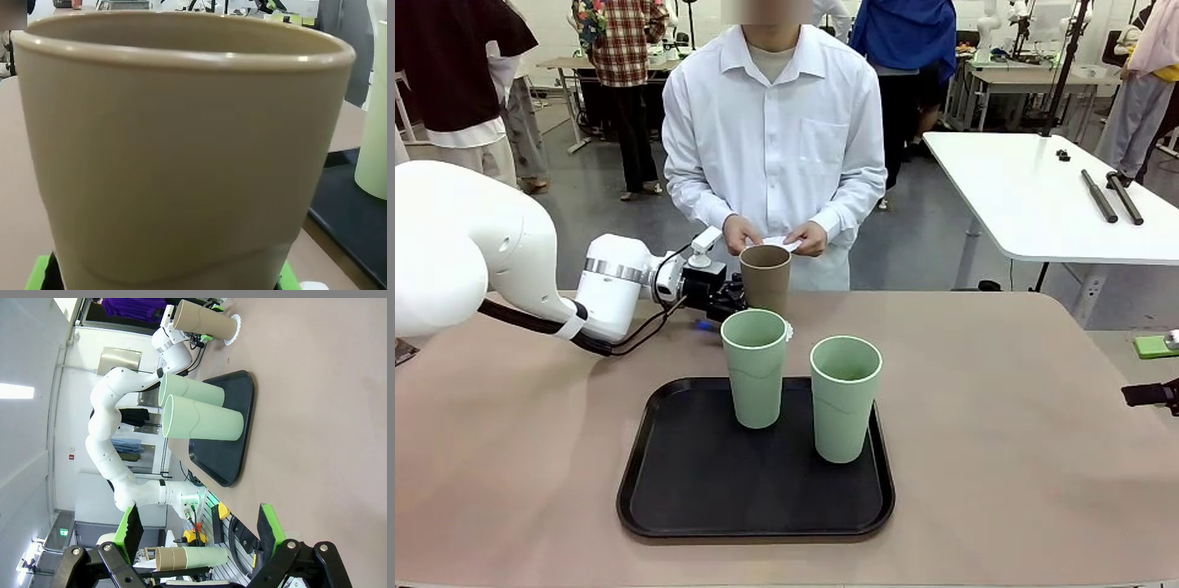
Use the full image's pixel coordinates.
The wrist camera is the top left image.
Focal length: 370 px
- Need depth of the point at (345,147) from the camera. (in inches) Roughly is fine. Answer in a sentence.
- Relative to the camera, the point at (345,147) sits at a depth of 17 inches.
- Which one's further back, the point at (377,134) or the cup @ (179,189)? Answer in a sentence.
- Of the point at (377,134) and the cup @ (179,189), the one with the larger depth is the point at (377,134).
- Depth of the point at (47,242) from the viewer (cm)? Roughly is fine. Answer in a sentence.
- Looking through the camera, the point at (47,242) is about 23 centimetres away.
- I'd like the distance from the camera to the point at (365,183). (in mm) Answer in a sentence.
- The range from the camera to the point at (365,183) is 325 millimetres.
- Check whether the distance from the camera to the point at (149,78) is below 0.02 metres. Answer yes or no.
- No.
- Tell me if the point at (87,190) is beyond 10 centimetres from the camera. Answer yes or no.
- No.
